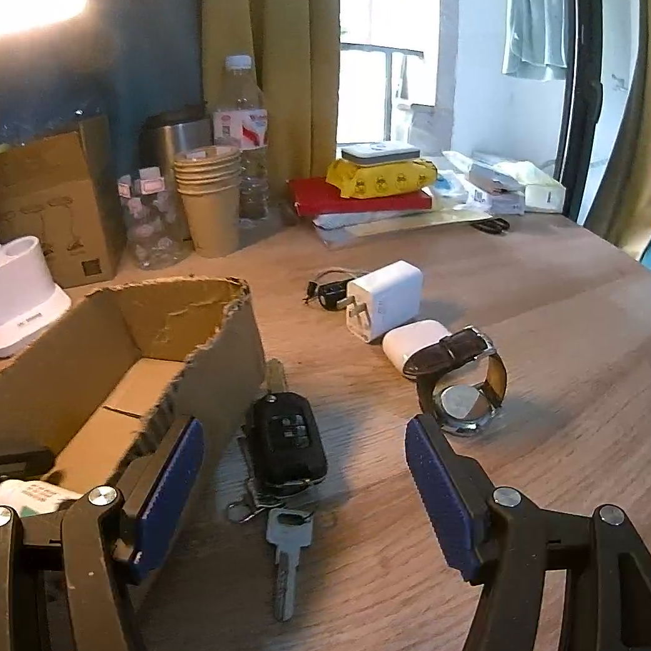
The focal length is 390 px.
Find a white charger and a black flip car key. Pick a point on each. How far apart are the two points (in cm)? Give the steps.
White charger: at (384, 299), depth: about 27.8 cm
Black flip car key: at (283, 434), depth: about 20.5 cm
Offset across the image: about 10.4 cm
Depth offset = 27.8 - 20.5 = 7.3 cm
Straight-line distance = sqrt(offset across the image^2 + depth offset^2) = sqrt(10.4^2 + 7.3^2) = 12.7 cm
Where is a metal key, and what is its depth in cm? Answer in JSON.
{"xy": [290, 528], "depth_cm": 17.4}
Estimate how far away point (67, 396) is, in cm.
21.9
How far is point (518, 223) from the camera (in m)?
0.490
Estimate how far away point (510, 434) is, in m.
0.214
